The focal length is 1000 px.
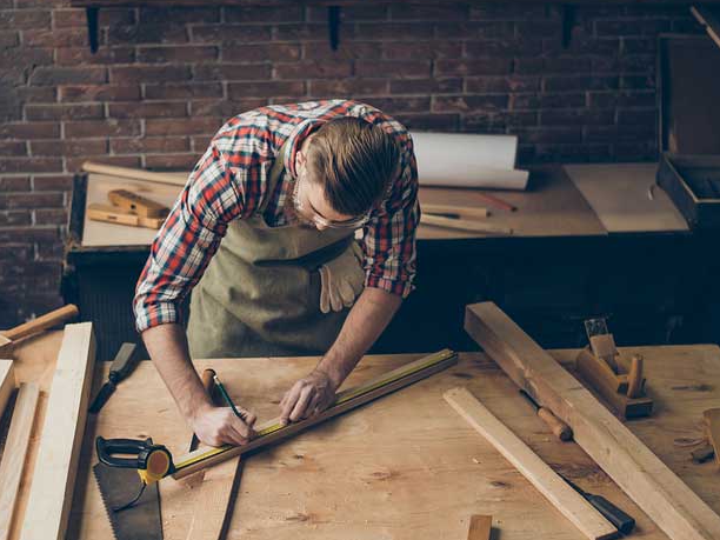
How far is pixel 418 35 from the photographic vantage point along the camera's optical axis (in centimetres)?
381

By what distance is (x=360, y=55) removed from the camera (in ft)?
12.5

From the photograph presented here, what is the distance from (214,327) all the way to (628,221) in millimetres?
1567

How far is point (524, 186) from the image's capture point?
12.3 ft

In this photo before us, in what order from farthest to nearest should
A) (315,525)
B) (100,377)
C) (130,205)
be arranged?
(130,205) > (100,377) > (315,525)

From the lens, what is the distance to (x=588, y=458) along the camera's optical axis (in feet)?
7.01

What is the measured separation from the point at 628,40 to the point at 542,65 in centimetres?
34

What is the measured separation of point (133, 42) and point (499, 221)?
1489 mm

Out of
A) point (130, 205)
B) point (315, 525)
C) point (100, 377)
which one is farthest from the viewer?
point (130, 205)

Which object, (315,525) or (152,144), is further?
(152,144)

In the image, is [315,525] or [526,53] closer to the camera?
[315,525]

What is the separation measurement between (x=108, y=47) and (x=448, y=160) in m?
1.32

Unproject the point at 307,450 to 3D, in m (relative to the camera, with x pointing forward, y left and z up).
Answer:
(2.12, 0.11, -0.38)

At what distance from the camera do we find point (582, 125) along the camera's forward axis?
4030mm

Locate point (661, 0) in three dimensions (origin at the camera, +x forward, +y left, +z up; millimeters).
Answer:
(3597, -1064, 952)

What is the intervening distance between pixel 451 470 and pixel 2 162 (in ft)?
8.10

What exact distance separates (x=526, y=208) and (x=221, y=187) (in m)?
1.74

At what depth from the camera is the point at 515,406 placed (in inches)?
90.0

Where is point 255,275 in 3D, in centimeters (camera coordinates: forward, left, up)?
(265, 28, -2)

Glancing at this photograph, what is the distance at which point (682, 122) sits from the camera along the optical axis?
153 inches

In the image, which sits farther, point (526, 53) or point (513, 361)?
point (526, 53)

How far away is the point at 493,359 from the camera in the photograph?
2.44 meters

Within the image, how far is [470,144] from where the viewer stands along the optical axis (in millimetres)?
3721
